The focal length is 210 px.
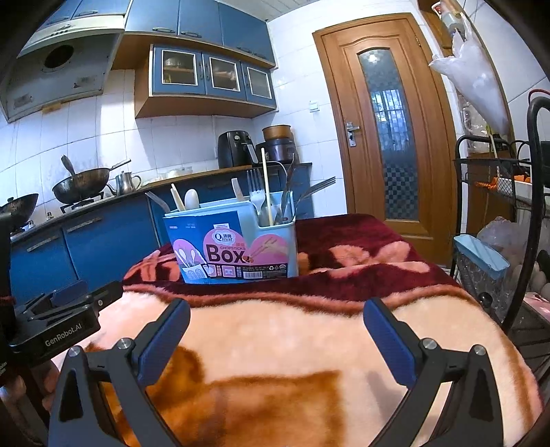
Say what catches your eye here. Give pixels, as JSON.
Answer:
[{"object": "black wire rack", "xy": [533, 212]}]

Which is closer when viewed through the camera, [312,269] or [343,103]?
[312,269]

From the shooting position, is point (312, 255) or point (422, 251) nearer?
point (312, 255)

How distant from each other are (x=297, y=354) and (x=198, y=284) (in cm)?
19.9

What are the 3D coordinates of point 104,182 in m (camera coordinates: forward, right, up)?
(0.698, -0.778, 0.256)

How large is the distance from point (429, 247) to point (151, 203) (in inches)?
65.33

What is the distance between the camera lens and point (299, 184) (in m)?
1.511

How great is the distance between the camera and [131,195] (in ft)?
2.086

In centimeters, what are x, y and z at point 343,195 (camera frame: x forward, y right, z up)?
(151.6, 51.0, 32.7)

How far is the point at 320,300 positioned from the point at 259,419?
144 mm

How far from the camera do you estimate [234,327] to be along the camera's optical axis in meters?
0.197

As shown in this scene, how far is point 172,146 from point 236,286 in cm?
132.7

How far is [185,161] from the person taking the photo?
51.53 inches

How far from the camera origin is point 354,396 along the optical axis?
0.103 metres

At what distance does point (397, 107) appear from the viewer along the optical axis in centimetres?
103.3

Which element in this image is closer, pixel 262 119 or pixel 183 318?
pixel 183 318

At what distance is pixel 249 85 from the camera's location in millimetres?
1289

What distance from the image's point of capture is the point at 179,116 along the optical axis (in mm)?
1208
